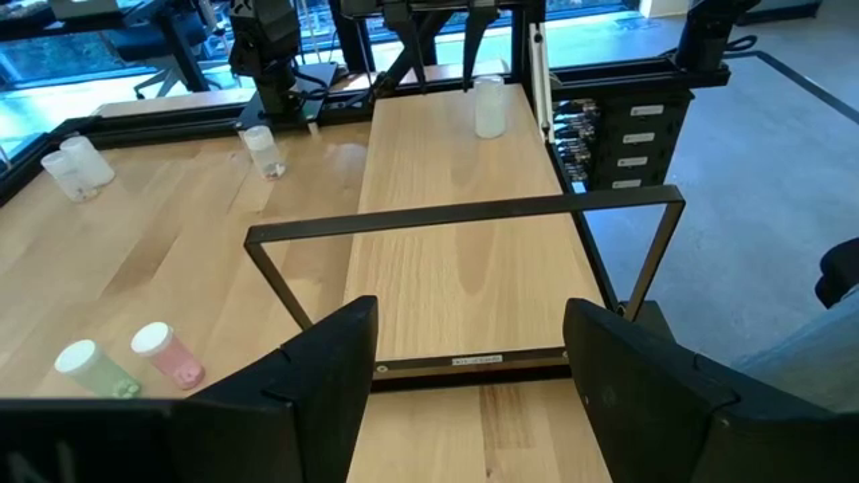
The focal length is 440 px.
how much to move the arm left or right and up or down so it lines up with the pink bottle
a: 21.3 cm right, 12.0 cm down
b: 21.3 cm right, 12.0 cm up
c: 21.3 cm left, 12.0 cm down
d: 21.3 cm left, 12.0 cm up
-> c
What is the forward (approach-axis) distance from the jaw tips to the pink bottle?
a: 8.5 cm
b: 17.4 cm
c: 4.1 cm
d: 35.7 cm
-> b
